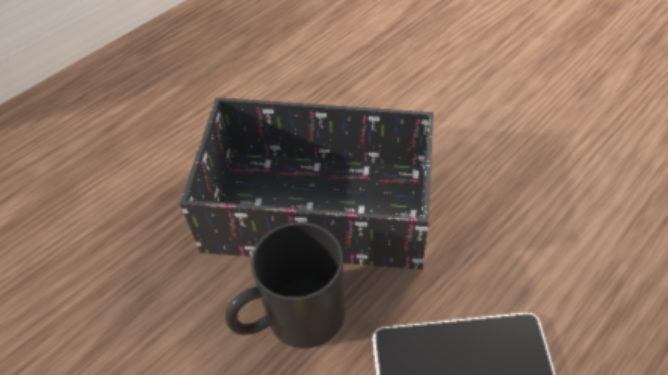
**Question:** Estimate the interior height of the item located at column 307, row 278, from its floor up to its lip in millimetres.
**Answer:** 86 mm

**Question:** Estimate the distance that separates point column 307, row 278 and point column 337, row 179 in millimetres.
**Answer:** 123 mm

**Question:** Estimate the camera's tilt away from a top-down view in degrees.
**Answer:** 39°

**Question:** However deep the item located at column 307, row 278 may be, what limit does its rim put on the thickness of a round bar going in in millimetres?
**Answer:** 68 mm

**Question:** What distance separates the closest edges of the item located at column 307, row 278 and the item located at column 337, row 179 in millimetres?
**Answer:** 19 mm

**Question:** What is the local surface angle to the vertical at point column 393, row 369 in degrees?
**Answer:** 90°

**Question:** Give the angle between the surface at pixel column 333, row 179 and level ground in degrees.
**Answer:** 0°

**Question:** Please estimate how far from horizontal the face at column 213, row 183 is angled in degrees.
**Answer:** 90°

